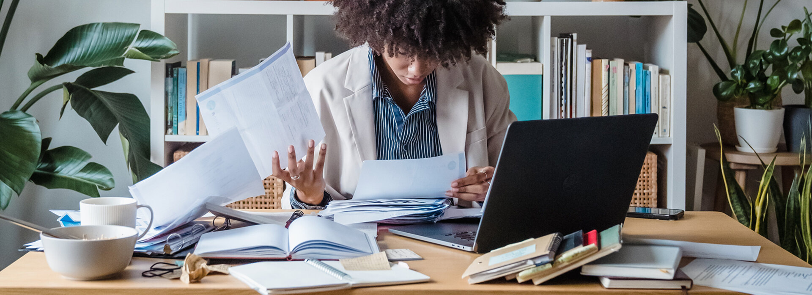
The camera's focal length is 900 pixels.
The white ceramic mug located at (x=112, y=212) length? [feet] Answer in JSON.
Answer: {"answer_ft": 0.5}
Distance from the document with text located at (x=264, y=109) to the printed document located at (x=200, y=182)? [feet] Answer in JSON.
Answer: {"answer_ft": 0.8}
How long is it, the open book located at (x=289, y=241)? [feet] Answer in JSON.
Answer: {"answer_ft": 1.1}
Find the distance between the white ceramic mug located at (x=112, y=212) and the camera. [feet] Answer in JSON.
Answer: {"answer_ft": 5.5}
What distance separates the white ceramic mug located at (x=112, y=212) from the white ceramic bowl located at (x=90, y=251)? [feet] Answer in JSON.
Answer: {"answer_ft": 0.7}
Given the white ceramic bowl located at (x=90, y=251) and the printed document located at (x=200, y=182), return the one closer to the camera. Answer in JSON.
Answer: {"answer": "white ceramic bowl"}
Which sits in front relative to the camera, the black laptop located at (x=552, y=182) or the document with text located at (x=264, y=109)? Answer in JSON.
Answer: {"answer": "black laptop"}
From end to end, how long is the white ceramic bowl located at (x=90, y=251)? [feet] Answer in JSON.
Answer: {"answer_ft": 0.5}
